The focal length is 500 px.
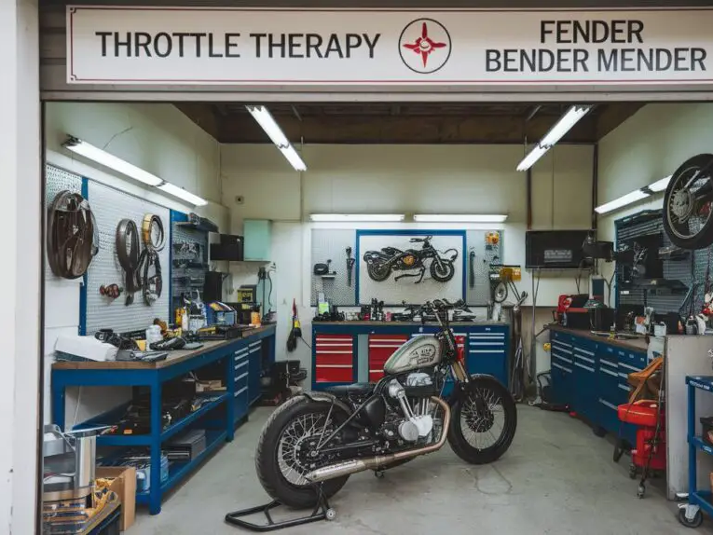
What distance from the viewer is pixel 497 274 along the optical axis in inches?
252

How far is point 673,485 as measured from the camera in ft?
10.0

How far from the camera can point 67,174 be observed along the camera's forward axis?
139 inches

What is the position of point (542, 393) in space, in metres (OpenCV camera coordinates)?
(2.28, 1.54, 5.90)

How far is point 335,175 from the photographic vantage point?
6765 mm

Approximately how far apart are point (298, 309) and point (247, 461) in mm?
2811

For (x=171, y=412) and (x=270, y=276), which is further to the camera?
(x=270, y=276)

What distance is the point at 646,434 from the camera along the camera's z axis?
10.8 feet

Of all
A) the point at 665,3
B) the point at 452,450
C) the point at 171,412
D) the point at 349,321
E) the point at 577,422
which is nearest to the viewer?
the point at 665,3

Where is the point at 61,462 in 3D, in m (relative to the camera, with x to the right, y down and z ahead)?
(-1.43, 0.96, 2.58)

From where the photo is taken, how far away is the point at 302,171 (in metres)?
6.85

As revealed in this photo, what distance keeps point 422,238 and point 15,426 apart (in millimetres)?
5160

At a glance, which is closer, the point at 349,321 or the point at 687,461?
the point at 687,461

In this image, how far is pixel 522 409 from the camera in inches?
224

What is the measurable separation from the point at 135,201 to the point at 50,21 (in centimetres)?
253

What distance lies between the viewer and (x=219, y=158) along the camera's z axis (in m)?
6.89

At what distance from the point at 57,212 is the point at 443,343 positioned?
268cm

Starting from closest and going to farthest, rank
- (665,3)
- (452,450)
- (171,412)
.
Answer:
1. (665,3)
2. (171,412)
3. (452,450)

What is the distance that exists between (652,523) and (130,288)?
410cm

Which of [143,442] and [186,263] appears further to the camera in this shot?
[186,263]

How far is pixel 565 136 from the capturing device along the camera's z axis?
6.44m

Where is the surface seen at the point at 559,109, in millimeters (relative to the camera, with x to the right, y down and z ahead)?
(2674, -2079, 6323)

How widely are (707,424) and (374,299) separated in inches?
166
